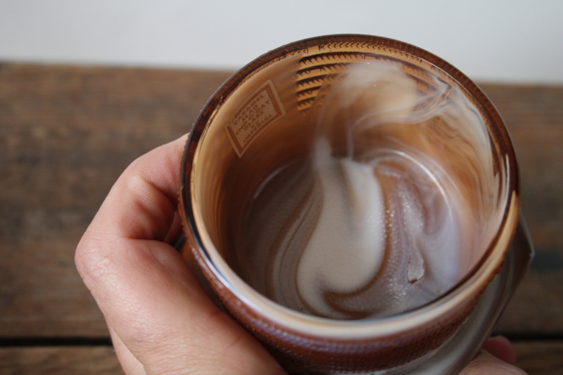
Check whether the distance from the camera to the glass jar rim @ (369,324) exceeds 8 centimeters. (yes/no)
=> Yes.
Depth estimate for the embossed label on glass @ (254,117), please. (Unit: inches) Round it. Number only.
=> 9
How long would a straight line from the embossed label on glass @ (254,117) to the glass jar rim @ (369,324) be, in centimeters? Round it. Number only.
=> 8
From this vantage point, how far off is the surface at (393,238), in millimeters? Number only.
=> 236
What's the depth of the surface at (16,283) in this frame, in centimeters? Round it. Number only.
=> 30
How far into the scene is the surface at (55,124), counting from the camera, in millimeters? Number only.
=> 327
